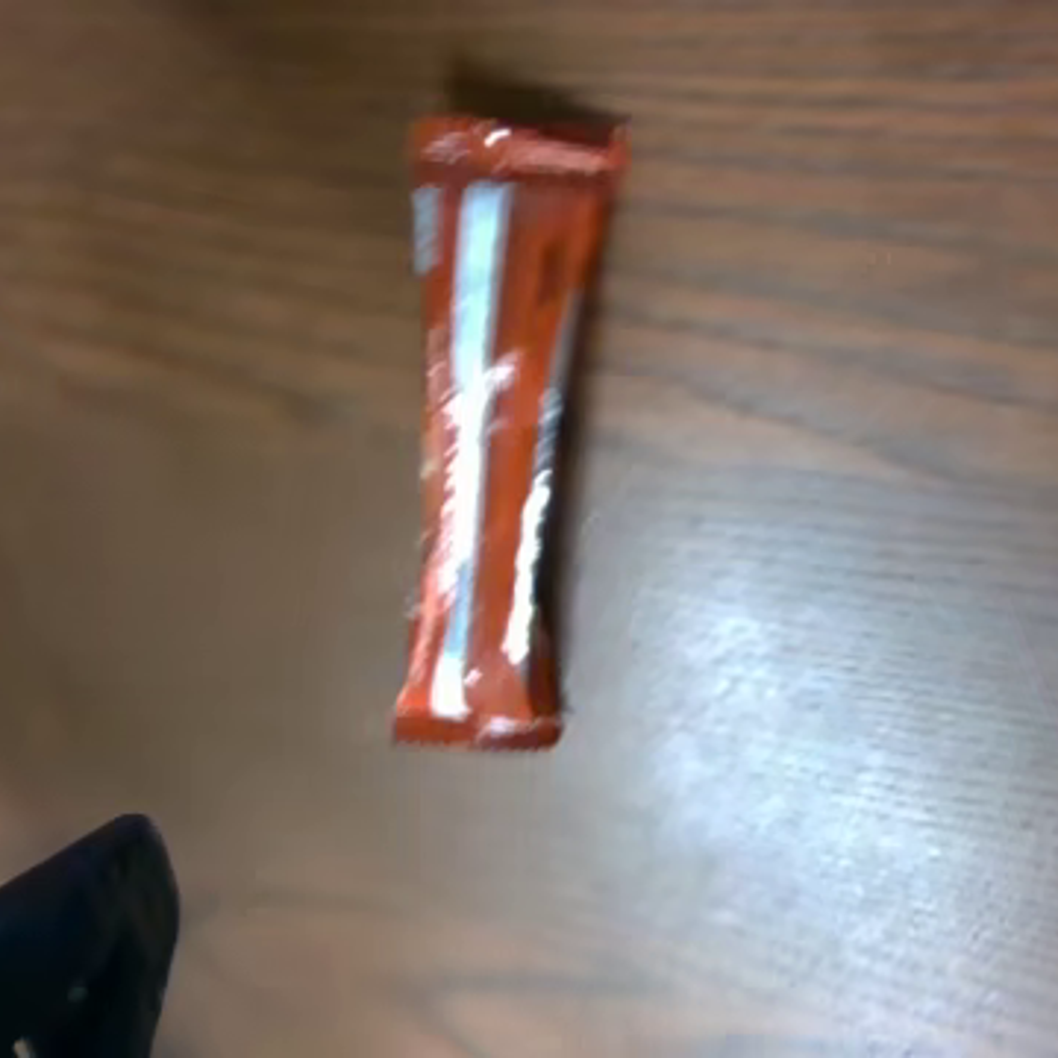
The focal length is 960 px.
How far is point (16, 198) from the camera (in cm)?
29.3
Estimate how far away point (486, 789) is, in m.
0.308
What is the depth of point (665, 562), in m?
0.260
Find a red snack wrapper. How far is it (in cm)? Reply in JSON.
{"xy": [509, 195], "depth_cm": 22.2}
